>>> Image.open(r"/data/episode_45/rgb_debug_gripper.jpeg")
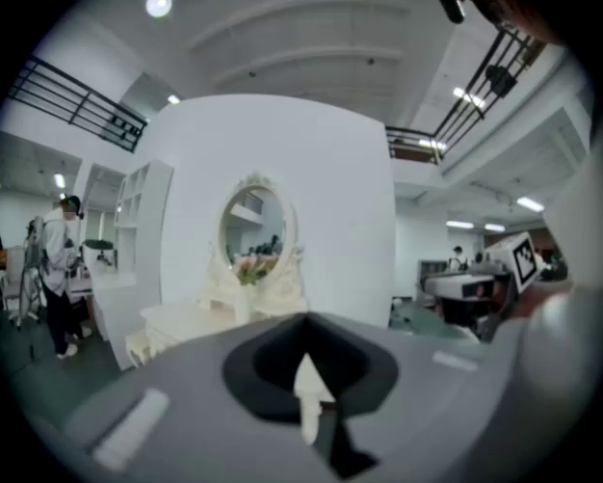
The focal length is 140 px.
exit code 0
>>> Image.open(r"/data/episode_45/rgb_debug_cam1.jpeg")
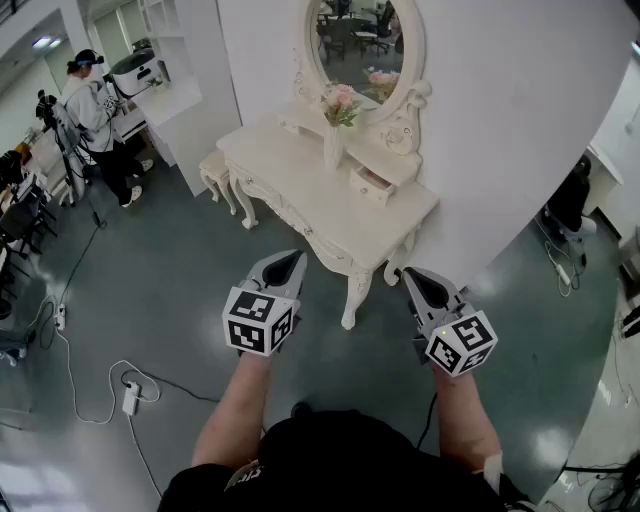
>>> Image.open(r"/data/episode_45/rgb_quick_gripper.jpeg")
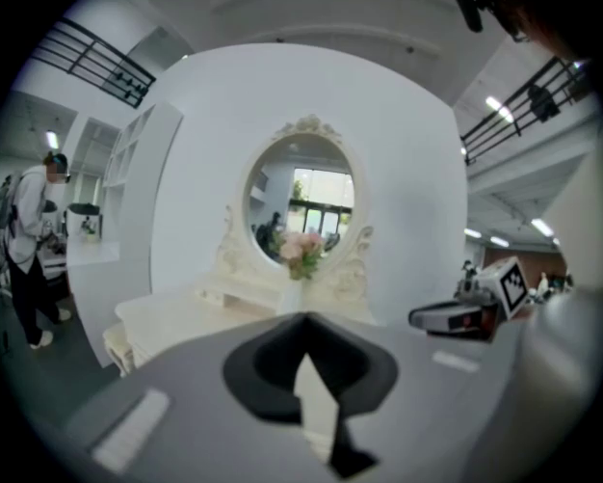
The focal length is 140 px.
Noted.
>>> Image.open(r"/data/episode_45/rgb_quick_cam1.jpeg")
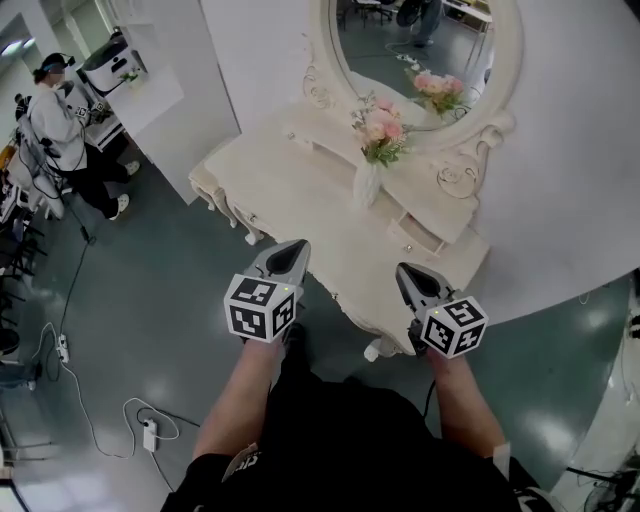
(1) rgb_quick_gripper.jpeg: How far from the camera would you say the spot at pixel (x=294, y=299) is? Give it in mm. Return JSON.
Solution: {"result_mm": 373}
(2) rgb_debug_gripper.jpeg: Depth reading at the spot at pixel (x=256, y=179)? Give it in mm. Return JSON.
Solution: {"result_mm": 805}
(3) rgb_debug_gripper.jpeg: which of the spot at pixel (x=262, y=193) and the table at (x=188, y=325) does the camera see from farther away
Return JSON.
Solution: {"result": "spot at pixel (x=262, y=193)"}
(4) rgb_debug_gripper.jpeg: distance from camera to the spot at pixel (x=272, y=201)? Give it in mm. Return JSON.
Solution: {"result_mm": 838}
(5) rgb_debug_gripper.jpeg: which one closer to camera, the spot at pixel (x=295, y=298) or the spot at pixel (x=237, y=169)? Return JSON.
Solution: {"result": "spot at pixel (x=295, y=298)"}
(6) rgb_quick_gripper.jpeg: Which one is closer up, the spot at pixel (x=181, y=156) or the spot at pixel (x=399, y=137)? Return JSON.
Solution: {"result": "spot at pixel (x=399, y=137)"}
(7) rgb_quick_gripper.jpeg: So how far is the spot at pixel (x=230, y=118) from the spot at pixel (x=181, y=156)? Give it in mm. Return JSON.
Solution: {"result_mm": 405}
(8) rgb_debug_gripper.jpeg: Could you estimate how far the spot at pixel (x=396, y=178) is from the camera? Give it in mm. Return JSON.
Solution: {"result_mm": 2155}
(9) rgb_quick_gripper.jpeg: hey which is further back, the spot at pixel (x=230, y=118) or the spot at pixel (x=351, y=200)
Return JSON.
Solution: {"result": "spot at pixel (x=230, y=118)"}
